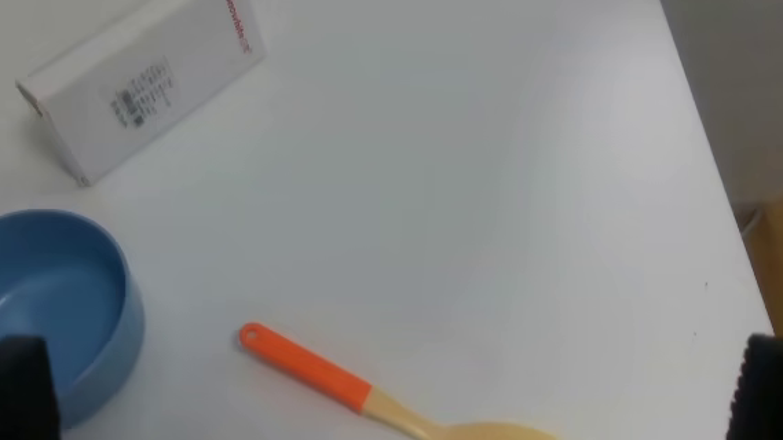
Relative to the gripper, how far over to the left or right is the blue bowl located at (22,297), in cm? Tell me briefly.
About 19.6 centimetres left.
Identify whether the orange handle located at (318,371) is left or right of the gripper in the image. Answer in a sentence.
I'd say left.
